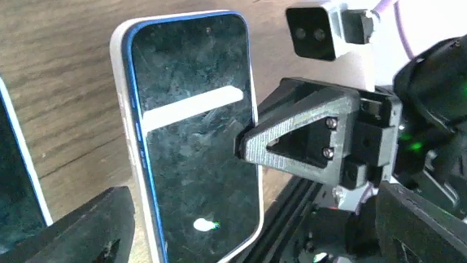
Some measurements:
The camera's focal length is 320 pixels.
Q: how much left or right till im lined up with the phone at (182,72)
(Unit: millimeters) Use signs: + is left.
A: 35
Q: Forward distance along the gripper's axis, fingertips to the phone at (182,72), in millimeters?
A: 74
